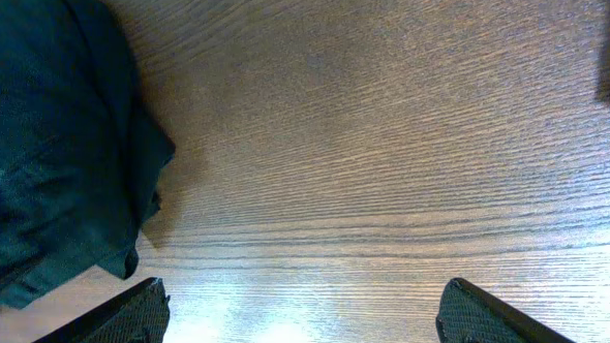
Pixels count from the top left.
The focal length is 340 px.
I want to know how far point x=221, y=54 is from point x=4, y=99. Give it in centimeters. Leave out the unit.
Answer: 13.8
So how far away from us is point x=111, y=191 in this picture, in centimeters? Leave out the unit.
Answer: 25.6
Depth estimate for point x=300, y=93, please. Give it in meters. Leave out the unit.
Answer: 0.217
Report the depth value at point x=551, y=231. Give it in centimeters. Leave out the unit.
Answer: 16.9
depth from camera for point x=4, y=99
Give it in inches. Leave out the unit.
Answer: 8.2
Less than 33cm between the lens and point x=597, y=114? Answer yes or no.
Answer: yes
